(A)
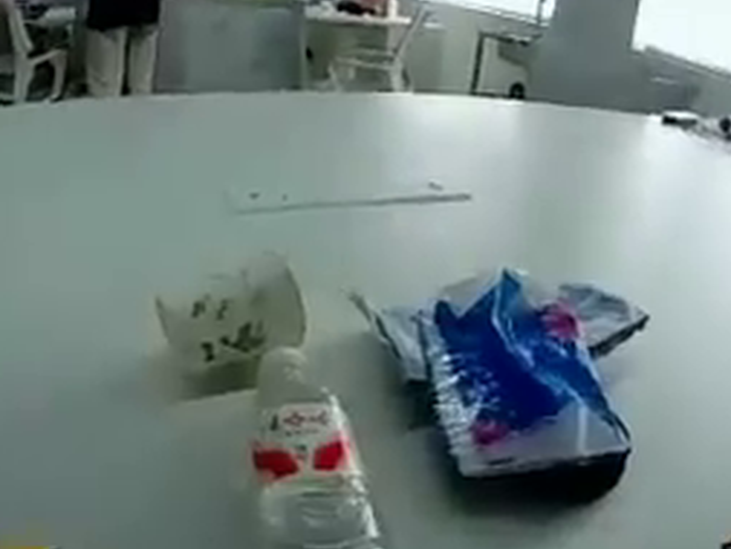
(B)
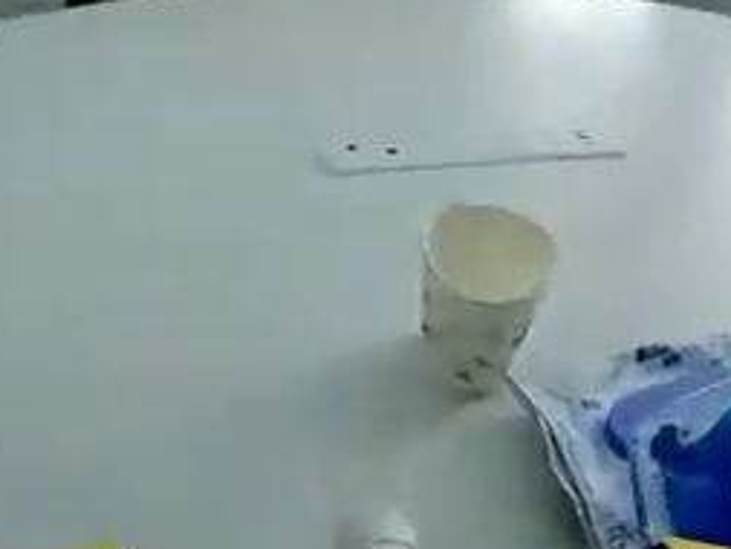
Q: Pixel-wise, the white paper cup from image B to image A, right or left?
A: Left.
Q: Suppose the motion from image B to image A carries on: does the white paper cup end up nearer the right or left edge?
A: Left.
